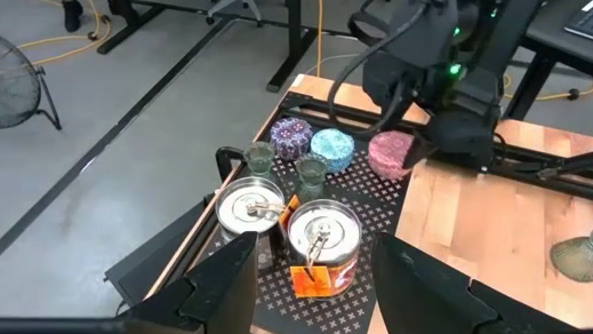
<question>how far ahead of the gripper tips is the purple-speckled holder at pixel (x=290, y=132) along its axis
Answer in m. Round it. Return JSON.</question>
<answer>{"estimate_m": 0.44}</answer>
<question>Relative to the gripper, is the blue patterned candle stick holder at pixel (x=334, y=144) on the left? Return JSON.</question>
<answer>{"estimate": false}</answer>
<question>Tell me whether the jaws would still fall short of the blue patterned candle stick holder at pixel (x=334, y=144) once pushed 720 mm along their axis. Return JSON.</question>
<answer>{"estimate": false}</answer>
